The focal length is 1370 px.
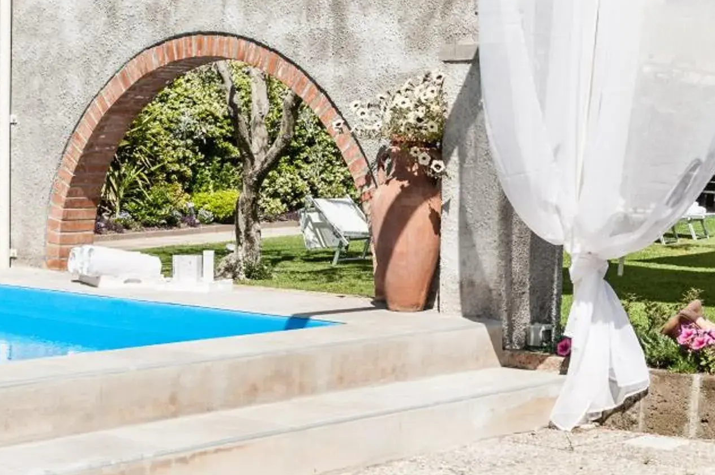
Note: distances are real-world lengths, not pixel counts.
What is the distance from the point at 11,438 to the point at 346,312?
2.73m

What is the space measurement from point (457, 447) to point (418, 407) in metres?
0.34

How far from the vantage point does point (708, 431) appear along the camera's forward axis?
6.14m

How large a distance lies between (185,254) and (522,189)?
5.81 meters

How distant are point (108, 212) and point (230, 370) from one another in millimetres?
10402

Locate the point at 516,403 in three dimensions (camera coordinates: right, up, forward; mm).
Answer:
(722, -758, 6226)

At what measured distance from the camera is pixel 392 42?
24.6 ft

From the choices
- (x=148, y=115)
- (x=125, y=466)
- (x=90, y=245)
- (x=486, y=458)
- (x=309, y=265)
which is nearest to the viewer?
(x=125, y=466)

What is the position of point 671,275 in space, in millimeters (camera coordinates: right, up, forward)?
(2978, -367, 13061)

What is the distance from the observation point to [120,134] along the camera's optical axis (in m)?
9.66

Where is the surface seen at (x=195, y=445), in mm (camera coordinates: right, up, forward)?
(-577, -741, 4817)

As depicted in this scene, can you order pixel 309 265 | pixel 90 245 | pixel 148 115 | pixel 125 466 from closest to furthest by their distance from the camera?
pixel 125 466, pixel 90 245, pixel 309 265, pixel 148 115

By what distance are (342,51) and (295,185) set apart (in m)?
10.1

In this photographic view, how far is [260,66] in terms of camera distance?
8407mm

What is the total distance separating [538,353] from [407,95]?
1477 mm

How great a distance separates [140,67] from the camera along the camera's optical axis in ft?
29.8

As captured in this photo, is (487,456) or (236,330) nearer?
(487,456)

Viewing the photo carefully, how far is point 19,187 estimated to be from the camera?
32.8ft

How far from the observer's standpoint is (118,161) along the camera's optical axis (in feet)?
52.1

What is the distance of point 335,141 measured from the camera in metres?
7.83

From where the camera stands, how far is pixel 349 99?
25.6ft

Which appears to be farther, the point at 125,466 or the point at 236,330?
the point at 236,330

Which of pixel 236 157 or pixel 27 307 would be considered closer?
pixel 27 307
